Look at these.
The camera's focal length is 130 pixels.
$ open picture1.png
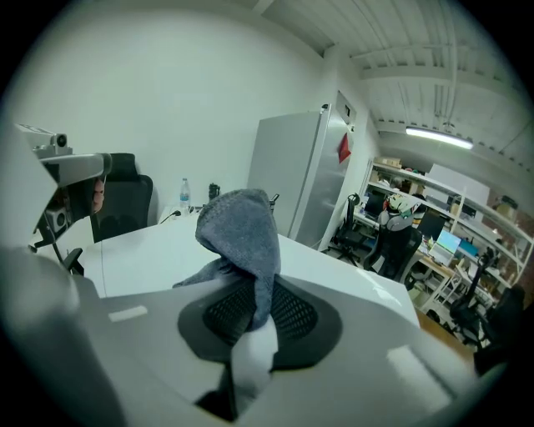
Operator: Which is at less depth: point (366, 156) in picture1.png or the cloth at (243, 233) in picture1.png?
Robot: the cloth at (243, 233) in picture1.png
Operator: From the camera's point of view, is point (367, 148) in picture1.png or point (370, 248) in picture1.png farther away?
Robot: point (367, 148) in picture1.png
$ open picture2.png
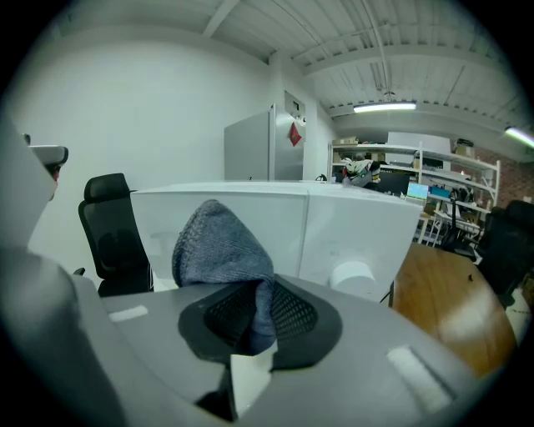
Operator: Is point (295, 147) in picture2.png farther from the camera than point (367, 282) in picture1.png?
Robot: yes
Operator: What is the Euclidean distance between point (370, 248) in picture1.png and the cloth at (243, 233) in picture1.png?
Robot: 2.064 m
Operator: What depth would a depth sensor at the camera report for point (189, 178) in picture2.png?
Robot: 0.982 m
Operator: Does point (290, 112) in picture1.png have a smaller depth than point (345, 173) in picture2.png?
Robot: yes
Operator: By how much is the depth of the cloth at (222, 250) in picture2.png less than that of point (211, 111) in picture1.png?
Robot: 0.625 m
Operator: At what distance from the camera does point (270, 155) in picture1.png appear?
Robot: 0.770 m
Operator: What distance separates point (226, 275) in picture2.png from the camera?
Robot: 0.085 m
